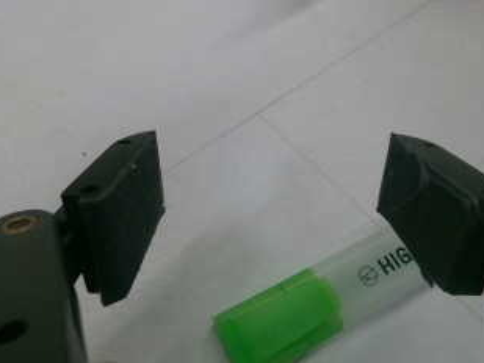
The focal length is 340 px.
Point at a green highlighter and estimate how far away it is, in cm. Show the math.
Position in the image: (318, 302)
Edges: (301, 271), (333, 333)
Apparent size = √((333 − 301)² + (333 − 271)²) = 70 px
Physical size ≈ 2.4 cm
Depth = focal length × physical size ÷ apparent size = 340 × 2.4 ÷ 70 = 11.7 cm
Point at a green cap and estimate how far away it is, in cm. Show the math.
Position in the image: (274, 324)
Edges: (225, 353), (335, 296)
Apparent size = √((335 − 225)² + (353 − 296)²) = 124 px
Physical size ≈ 4.3 cm
Depth = focal length × physical size ÷ apparent size = 340 × 4.3 ÷ 124 = 11.8 cm
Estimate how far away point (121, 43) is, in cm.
19.5
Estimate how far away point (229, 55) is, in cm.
19.4
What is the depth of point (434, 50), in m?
0.20
